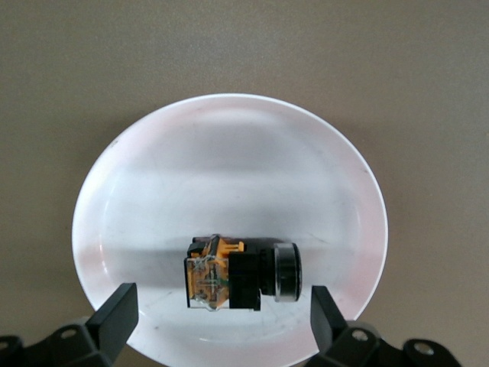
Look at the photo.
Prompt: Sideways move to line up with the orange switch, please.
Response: Right by 0.008m

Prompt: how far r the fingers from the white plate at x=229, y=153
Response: 0.079m

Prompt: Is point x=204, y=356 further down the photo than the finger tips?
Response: Yes

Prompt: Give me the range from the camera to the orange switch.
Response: 0.167m

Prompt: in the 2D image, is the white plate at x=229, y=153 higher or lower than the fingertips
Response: Higher

